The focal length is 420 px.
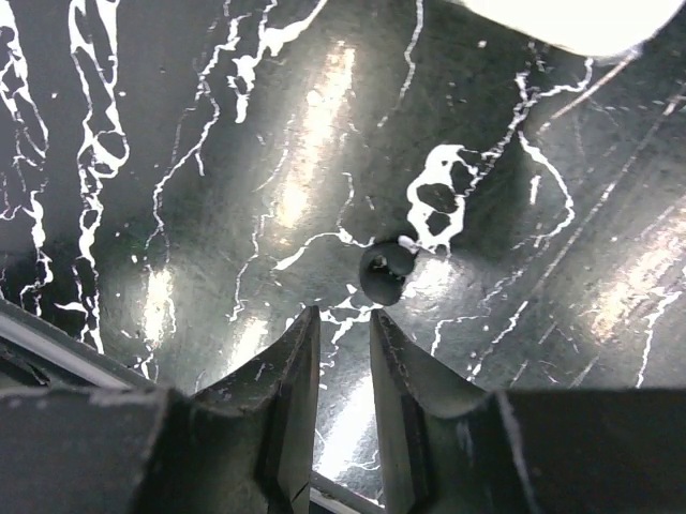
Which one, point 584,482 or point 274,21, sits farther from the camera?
point 274,21

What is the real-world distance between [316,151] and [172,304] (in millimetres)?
122

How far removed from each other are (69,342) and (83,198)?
0.354 ft

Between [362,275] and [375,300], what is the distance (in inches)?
0.49

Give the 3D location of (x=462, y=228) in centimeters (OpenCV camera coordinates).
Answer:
(4.6, -1.3, 16.9)

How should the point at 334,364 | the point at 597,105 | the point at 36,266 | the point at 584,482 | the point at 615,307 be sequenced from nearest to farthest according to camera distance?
the point at 584,482
the point at 597,105
the point at 615,307
the point at 334,364
the point at 36,266

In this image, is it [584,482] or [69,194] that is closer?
[584,482]

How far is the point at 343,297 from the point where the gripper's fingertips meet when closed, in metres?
0.048

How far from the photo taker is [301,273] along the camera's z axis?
0.198 meters

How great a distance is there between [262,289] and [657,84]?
0.175m

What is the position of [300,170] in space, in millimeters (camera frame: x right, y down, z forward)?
(-20, -38, 178)

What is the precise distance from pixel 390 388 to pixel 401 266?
0.305ft

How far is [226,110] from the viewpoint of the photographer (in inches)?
6.95

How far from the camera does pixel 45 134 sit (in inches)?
8.19

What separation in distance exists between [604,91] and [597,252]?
5.7cm

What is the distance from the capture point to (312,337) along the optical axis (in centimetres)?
13.5

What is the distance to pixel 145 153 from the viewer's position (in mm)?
196

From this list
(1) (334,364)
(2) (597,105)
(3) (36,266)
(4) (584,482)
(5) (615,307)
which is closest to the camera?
(4) (584,482)

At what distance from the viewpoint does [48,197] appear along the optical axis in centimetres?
22.4

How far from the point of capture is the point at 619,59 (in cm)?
13.3

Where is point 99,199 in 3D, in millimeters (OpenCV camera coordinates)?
(-128, -32, 215)

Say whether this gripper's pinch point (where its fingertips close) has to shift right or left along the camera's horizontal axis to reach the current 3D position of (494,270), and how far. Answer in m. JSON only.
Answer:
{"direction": "right", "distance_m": 0.062}

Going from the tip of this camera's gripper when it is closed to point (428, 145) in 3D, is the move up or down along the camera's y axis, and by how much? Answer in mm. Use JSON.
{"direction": "up", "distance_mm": 64}

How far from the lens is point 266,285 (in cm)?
20.6

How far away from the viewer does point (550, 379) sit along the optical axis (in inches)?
7.23

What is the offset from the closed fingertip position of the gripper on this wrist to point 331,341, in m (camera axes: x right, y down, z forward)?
(-0.006, 0.020, 0.059)

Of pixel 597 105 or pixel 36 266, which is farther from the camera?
pixel 36 266
